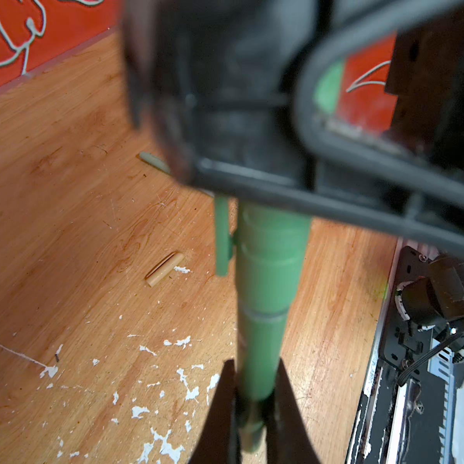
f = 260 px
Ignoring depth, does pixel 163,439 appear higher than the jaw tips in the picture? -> no
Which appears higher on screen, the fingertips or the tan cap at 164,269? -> the tan cap at 164,269
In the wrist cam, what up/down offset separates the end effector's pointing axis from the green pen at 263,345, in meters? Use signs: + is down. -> -0.035
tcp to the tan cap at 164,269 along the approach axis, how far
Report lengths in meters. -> 0.231
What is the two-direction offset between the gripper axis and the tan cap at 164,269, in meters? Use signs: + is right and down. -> (-0.112, 0.125)
